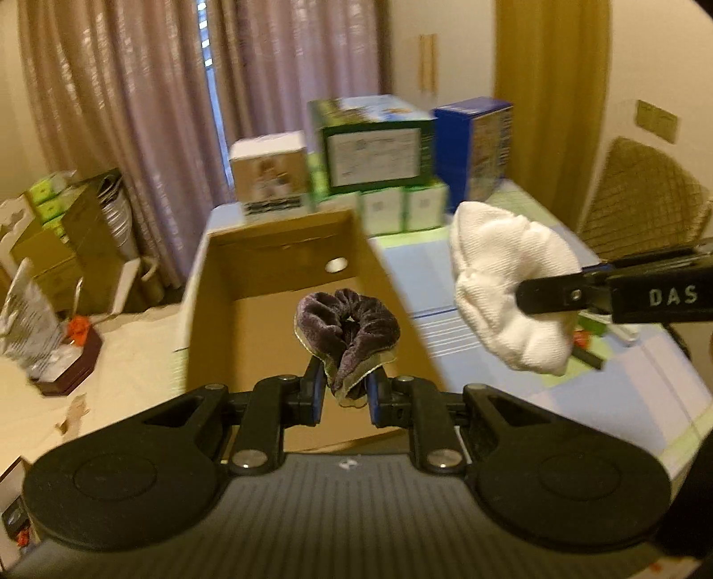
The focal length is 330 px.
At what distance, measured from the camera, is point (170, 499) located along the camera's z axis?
0.043 metres

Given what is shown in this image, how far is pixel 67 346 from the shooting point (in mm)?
718

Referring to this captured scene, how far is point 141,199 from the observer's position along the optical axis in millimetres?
1378

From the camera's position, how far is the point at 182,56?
107.6 centimetres

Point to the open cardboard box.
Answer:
[285,285]

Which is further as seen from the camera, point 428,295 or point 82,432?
point 82,432

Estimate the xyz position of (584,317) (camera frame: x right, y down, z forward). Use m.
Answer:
(0.356, 0.053, 0.409)

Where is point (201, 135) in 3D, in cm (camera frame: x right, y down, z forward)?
(-68.9, -69.1, 135.0)

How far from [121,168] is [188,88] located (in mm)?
493

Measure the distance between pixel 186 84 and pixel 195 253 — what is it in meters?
0.908

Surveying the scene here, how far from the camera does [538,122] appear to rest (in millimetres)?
776

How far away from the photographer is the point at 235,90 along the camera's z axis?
1238 mm

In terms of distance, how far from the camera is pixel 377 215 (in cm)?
61.5

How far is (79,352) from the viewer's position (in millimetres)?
708

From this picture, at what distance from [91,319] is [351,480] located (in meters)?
1.218

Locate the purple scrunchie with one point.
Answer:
[346, 322]

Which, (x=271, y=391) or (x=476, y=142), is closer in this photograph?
(x=271, y=391)

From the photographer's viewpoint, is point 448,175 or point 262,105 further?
point 262,105

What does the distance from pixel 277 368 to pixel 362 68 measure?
4.730 ft
